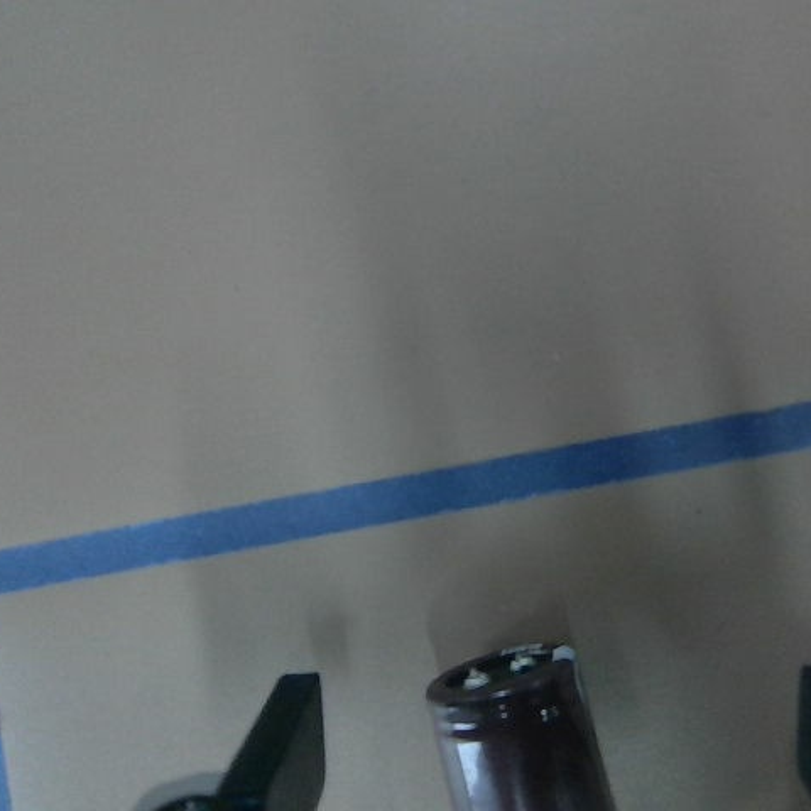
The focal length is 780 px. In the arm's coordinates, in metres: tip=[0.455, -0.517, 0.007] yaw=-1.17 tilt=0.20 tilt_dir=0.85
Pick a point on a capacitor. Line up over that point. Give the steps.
Capacitor: pixel (516, 730)
Where the gripper would land: (553, 688)
Error right in the image: about -0.007 m
Error up in the image: about -0.001 m
Image right, in the arm's axes = (cos(yaw), sin(yaw)) = (cos(-1.17), sin(-1.17)) = (0.390, -0.921)
Image up, in the arm's axes = (-sin(yaw), cos(yaw)) = (0.921, 0.390)
Move = error right * image right + error up * image up = -0.007 * (0.390, -0.921) + (-0.001) * (0.921, 0.390) = (-0.004, 0.006) m
Goal = tip + move = (0.455, -0.517) + (-0.004, 0.006) = (0.451, -0.511) m
Length of the move = sqrt((-0.004)^2 + 0.006^2) = 0.007 m
Already lined up (within 0.02 m)? 0.007 < 0.02, so yes
